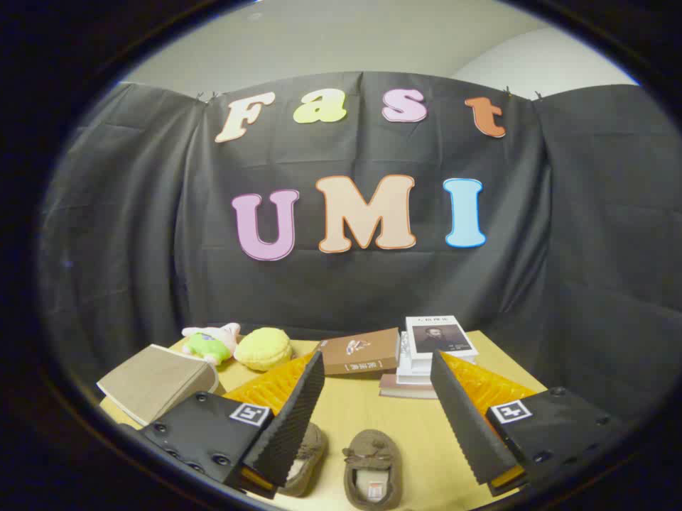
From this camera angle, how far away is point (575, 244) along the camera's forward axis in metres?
0.552

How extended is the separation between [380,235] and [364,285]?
0.223 meters

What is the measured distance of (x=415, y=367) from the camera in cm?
46.1

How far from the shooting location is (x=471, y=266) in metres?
0.790

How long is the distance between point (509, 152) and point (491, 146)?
0.293ft

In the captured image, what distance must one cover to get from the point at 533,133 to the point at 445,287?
0.917 m

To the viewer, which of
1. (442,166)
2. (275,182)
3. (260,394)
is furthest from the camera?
(275,182)

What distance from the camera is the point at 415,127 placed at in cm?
75.9

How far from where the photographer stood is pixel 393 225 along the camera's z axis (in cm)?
82.4

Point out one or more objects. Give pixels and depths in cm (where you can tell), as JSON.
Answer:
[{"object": "brown book", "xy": [358, 353], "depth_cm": 55.2}, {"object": "beige storage box", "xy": [153, 383]}, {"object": "yellow round plush", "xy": [263, 348], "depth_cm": 56.5}, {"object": "pale wooden table", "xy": [413, 446]}, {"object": "green-and-white plush toy", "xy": [211, 341], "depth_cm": 57.9}]

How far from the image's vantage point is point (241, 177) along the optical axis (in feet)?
2.934

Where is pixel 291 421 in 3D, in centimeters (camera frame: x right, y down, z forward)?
(-2.6, 7.9, 7.3)

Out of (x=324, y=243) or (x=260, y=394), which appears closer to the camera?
(x=260, y=394)

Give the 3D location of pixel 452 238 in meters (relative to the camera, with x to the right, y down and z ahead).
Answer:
(0.413, -0.079, 0.796)

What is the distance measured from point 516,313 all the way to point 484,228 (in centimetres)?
45.7

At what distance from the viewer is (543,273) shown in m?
0.713

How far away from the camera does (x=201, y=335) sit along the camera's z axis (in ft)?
1.926

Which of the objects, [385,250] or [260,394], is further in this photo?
[385,250]
